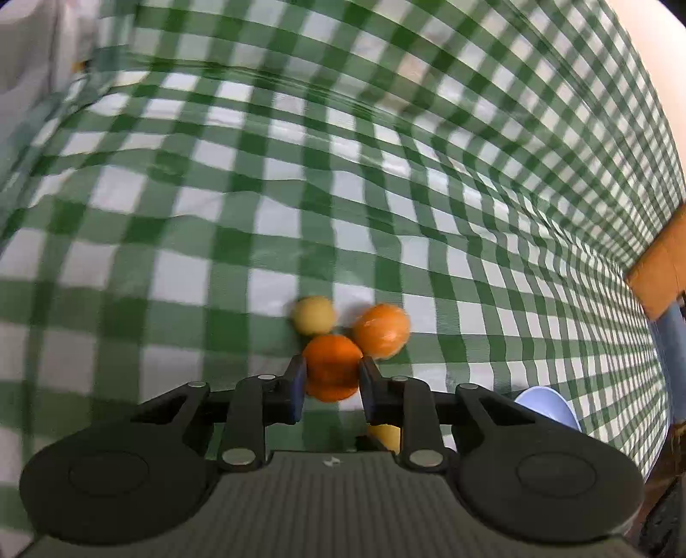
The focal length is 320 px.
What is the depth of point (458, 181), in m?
0.38
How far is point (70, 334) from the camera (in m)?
0.13
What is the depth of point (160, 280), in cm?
16.7
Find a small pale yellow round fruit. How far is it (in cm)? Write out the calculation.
Pixel: (314, 316)
Opposite edges: (292, 320), (335, 311)
Size in the image = sqrt((335 - 292)^2 + (320 - 311)^2) = 44 px
Actual size ≈ 2.8 cm
Distance = focal length * actual size / size in the image = 320 * 2.8 / 44 = 20.4 cm
